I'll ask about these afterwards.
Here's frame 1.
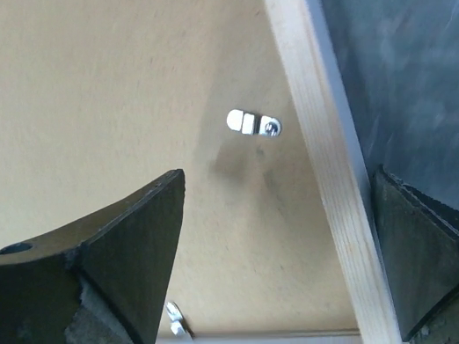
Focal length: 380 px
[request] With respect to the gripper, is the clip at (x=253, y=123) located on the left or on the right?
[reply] Easy: left.
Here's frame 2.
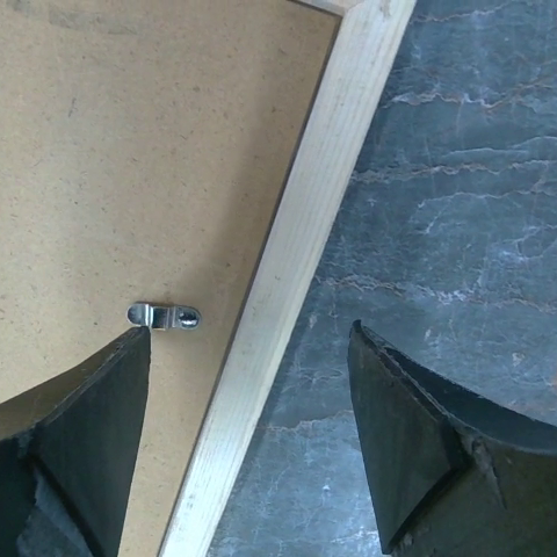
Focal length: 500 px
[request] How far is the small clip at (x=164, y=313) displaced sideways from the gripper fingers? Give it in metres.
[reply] My estimate is 0.028m to the left.
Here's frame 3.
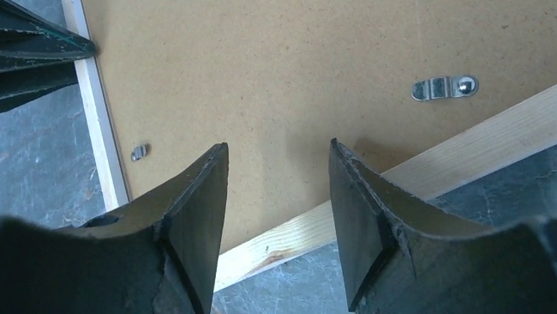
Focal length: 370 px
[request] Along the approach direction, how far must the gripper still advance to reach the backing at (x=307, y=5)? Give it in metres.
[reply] 0.070m more.
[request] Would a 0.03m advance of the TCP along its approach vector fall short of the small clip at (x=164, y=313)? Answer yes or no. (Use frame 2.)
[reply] No.
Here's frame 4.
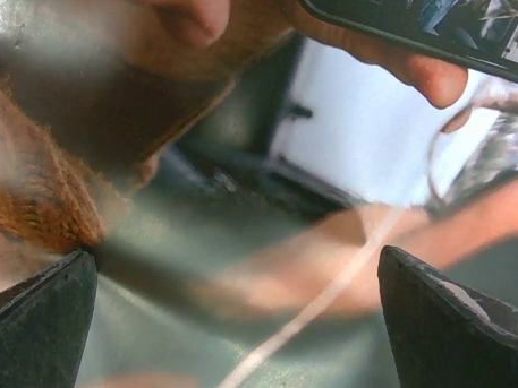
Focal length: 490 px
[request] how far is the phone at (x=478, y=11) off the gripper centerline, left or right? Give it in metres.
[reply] 0.069m to the right or so.
